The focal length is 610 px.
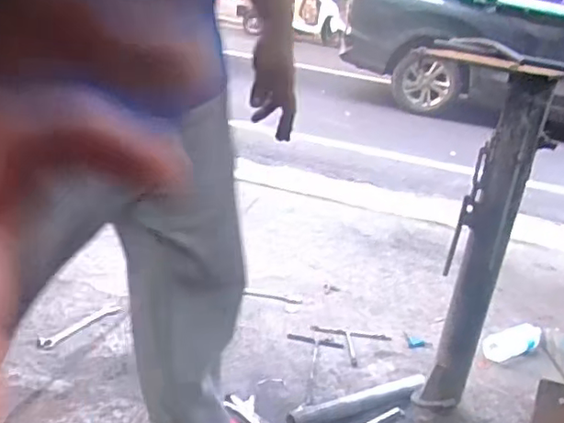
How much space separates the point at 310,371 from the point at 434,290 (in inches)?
30.88

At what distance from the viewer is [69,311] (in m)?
1.755

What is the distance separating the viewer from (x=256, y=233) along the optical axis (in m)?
2.432

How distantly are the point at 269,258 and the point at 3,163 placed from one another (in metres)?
2.133

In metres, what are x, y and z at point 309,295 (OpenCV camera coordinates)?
(0.091, 0.283, 2.051)

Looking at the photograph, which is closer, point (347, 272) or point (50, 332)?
point (50, 332)

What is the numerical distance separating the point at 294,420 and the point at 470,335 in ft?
1.504

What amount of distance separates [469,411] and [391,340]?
35.1 cm

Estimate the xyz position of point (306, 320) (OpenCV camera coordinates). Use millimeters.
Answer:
(76, 342, 1915)

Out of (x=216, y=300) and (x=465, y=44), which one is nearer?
(x=216, y=300)

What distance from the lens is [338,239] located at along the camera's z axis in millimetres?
2595

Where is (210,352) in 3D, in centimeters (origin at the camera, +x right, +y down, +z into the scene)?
(-12.2, 24.2, 105.1)

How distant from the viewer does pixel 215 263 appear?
3.319 ft

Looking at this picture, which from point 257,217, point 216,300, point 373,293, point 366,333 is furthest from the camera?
point 257,217

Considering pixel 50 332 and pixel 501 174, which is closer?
pixel 501 174

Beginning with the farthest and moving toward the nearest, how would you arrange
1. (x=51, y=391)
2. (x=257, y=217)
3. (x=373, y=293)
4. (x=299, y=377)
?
(x=257, y=217) > (x=373, y=293) > (x=299, y=377) > (x=51, y=391)

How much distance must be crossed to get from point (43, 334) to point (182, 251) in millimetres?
851

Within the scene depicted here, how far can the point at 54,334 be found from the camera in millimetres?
1660

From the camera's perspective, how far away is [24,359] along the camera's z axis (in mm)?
1528

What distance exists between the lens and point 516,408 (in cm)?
161.3

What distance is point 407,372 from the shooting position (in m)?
1.698

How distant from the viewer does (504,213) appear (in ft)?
4.302

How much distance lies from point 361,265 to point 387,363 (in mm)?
635
